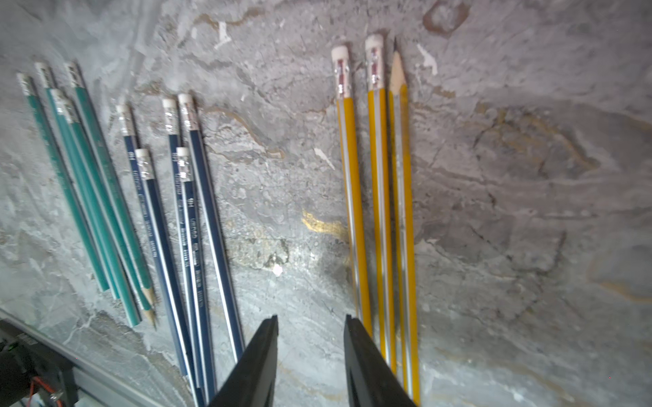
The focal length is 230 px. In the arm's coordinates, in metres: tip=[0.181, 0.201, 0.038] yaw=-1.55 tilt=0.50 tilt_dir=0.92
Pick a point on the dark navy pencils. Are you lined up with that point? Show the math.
Dark navy pencils: at (183, 228)
Where the gripper would land: (336, 293)
Gap right in the picture: about -0.102 m
Gap up in the picture: about 0.024 m
Picture right, in the arm's axes = (cos(yaw), sin(yaw)) = (cos(-1.55), sin(-1.55)) = (0.021, -1.000)
Picture up, in the arm's axes = (-sin(yaw), cos(yaw)) = (1.000, 0.021)
Move = gap right * picture right + gap up * picture up = -0.102 * (0.021, -1.000) + 0.024 * (1.000, 0.021) = (0.022, 0.103) m
New position = tip + move = (0.181, 0.201) + (0.022, 0.103) = (0.203, 0.304) m
Distance to move = sqrt(0.022^2 + 0.103^2) = 0.105 m
Lined up (within 0.02 m)? 0.105 >= 0.02, so no
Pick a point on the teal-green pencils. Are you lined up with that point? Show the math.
Teal-green pencils: at (95, 196)
Where the gripper would land: (336, 293)
Gap right in the picture: about -0.200 m
Gap up in the picture: about 0.038 m
Picture right, in the arm's axes = (cos(yaw), sin(yaw)) = (cos(-1.55), sin(-1.55)) = (0.021, -1.000)
Picture up, in the arm's axes = (-sin(yaw), cos(yaw)) = (1.000, 0.021)
Move = gap right * picture right + gap up * picture up = -0.200 * (0.021, -1.000) + 0.038 * (1.000, 0.021) = (0.034, 0.201) m
New position = tip + move = (0.181, 0.201) + (0.034, 0.201) = (0.215, 0.402) m
Distance to move = sqrt(0.034^2 + 0.201^2) = 0.204 m
Lined up (within 0.02 m)? 0.204 >= 0.02, so no
